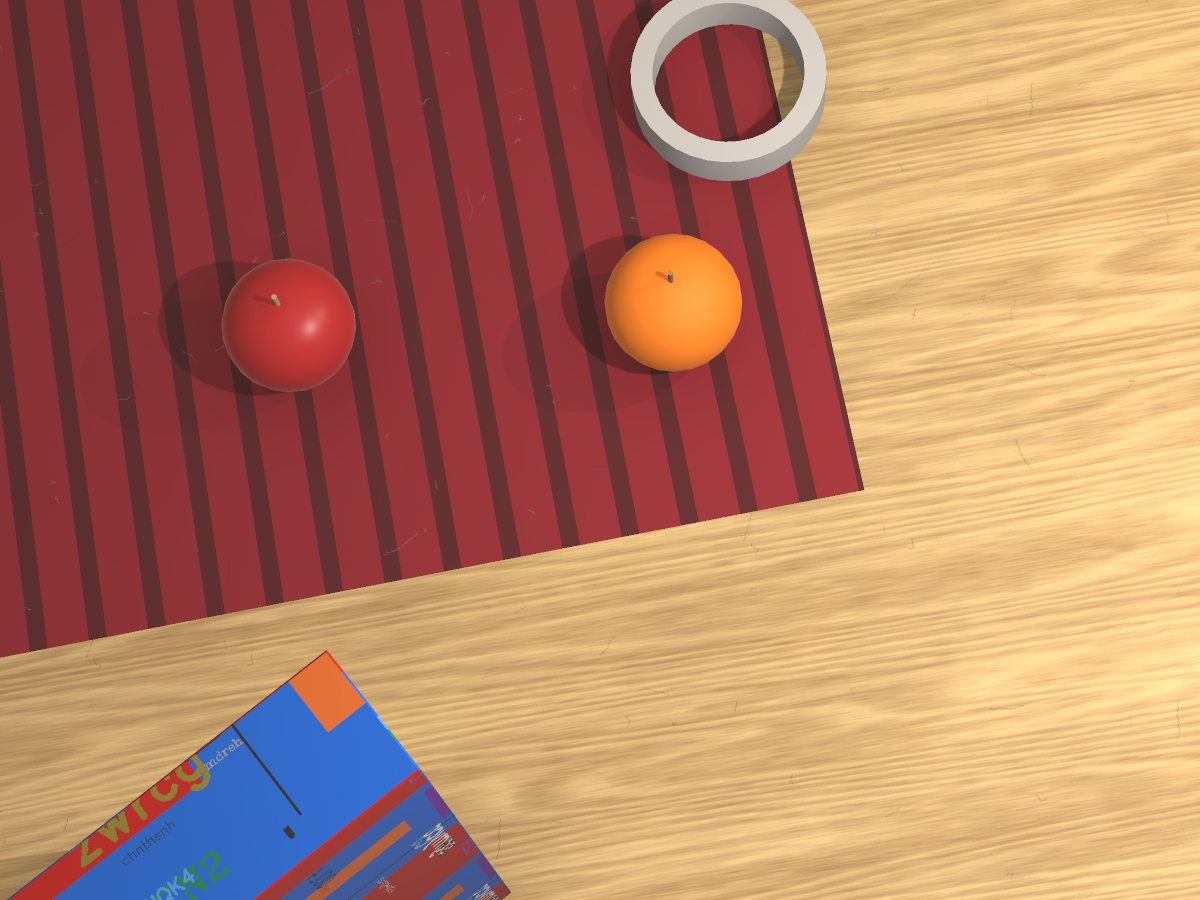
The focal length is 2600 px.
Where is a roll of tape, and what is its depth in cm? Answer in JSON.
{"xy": [733, 153], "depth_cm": 128.2}
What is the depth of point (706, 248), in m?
1.24
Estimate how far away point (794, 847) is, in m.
1.21
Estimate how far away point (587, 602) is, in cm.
124.5
